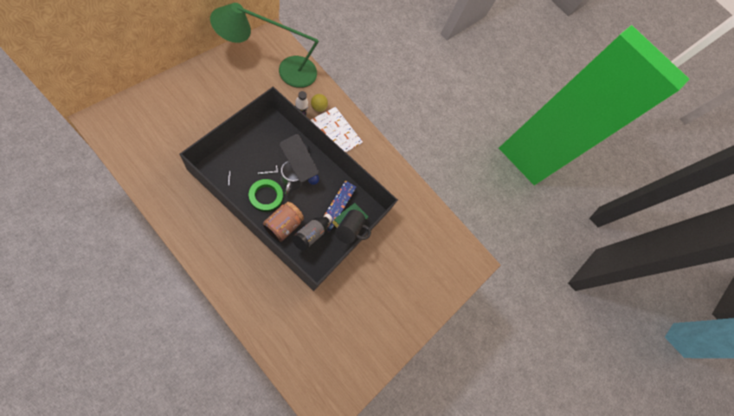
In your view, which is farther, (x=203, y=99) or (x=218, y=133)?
(x=203, y=99)

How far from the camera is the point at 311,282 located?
3.959ft

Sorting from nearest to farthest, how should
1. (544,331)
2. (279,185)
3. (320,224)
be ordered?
(320,224), (279,185), (544,331)

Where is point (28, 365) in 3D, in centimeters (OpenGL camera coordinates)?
(-143.0, -66.3, -165.2)

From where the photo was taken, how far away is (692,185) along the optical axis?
1935 mm

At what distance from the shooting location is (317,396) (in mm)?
1187

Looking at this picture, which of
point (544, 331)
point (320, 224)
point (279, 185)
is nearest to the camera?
point (320, 224)

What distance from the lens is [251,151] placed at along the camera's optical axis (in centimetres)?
141.2

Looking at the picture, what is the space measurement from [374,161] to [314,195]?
27.4cm

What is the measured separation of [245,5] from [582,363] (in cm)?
243.2

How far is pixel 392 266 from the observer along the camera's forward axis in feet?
4.525

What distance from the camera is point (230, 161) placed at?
1.382 metres

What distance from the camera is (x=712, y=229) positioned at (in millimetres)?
1670

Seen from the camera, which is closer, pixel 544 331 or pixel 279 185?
pixel 279 185

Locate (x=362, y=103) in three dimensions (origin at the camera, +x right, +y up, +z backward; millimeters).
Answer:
(-30, 658, -2470)

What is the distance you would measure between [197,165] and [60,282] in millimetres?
1038

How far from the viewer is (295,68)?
61.29 inches

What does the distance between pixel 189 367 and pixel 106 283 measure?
1.813 ft

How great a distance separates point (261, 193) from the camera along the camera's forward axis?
136.6 cm

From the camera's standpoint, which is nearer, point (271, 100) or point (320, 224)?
point (320, 224)

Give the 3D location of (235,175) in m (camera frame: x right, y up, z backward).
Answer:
(-0.458, 0.113, -1.369)

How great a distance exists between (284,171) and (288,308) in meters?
0.470

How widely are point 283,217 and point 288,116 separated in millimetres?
419
